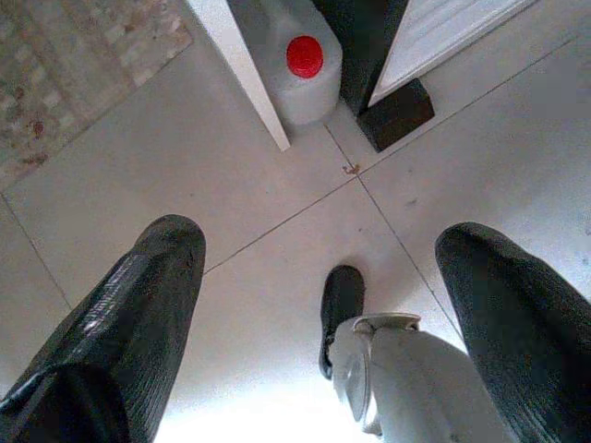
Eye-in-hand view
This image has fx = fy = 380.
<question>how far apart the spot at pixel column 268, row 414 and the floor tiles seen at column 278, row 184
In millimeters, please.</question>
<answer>415</answer>
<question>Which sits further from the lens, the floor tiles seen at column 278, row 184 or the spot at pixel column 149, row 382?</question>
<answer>floor tiles seen at column 278, row 184</answer>
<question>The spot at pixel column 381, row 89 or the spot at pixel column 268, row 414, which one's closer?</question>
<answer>spot at pixel column 381, row 89</answer>
